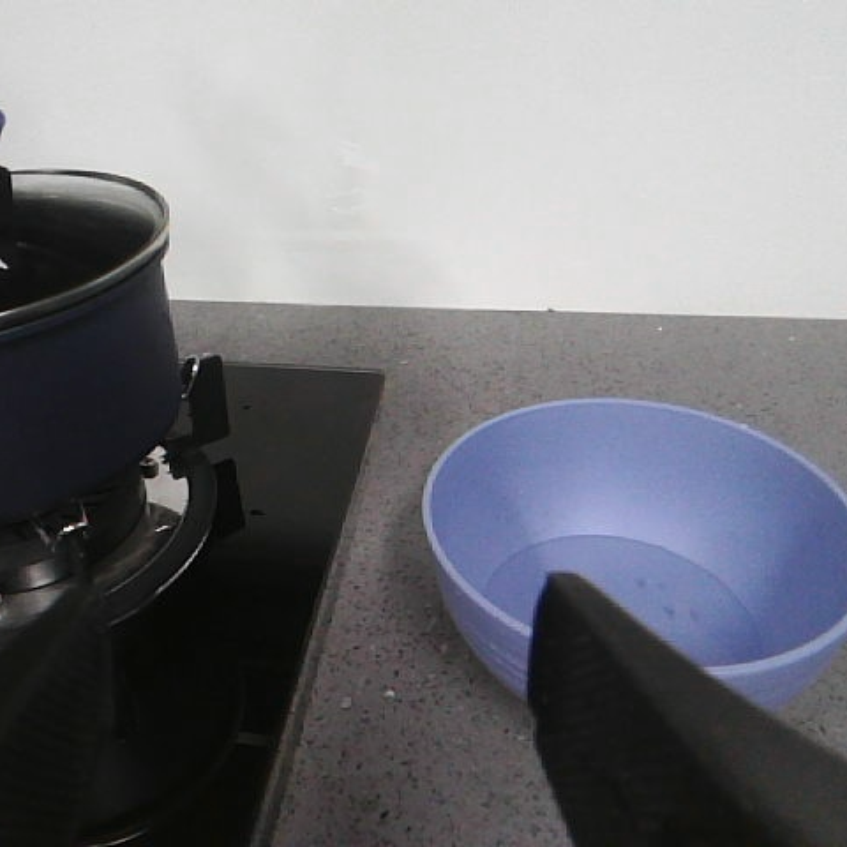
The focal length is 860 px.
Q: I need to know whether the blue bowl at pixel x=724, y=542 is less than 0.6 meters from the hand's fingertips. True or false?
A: True.
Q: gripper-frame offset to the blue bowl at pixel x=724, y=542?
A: Right 0.164 meters, down 0.106 meters and forward 0.212 meters.
